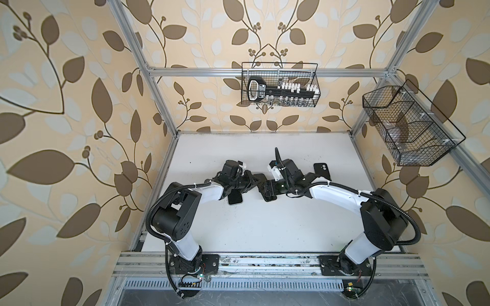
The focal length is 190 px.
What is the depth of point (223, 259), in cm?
77.0
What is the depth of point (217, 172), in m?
0.762
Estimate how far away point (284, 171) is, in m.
0.692
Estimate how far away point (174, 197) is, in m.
0.535
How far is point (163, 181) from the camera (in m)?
1.027
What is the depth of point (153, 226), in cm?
48.1
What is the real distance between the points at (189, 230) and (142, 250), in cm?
46.0
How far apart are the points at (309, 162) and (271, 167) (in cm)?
35.7
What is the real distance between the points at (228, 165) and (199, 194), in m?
0.248
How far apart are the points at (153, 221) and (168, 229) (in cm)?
5.0
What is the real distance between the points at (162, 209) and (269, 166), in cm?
46.8
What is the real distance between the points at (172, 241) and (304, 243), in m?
0.566
